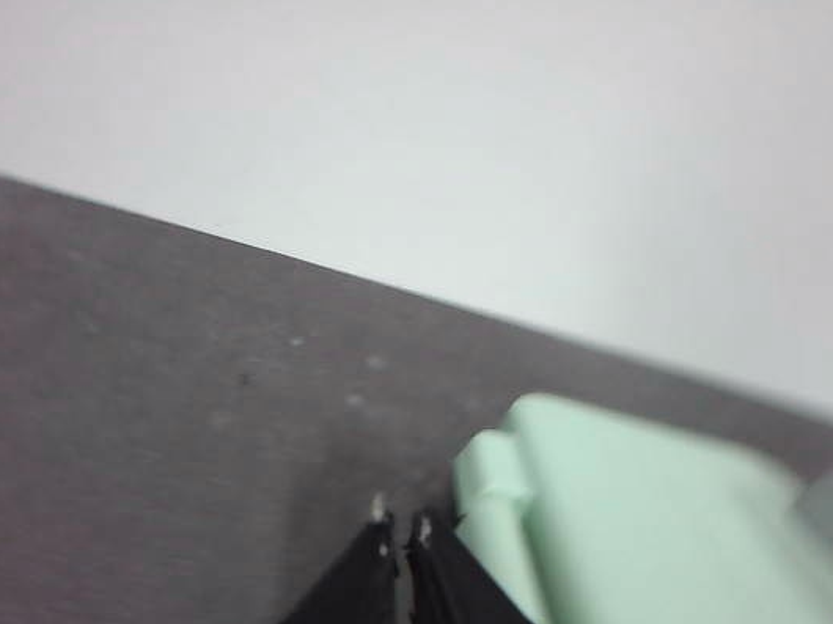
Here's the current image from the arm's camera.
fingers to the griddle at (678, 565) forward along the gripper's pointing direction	11.9 cm
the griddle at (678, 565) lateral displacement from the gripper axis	10.0 cm to the right
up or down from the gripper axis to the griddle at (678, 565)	down
